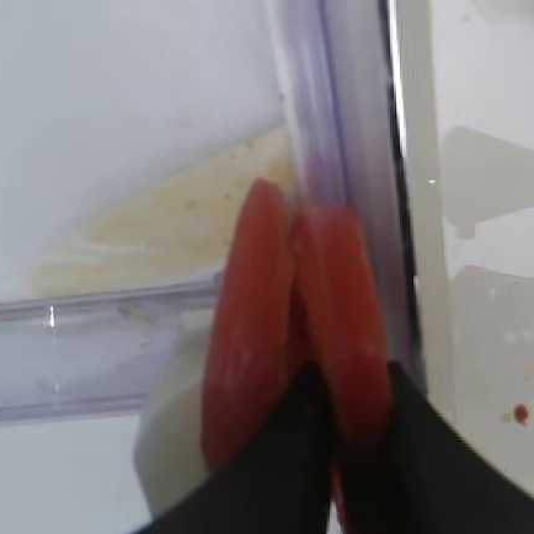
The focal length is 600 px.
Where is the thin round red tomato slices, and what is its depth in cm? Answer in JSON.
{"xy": [345, 314], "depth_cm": 9.4}
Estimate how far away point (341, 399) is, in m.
0.10
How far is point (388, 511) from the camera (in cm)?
9.5
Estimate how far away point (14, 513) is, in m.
0.18
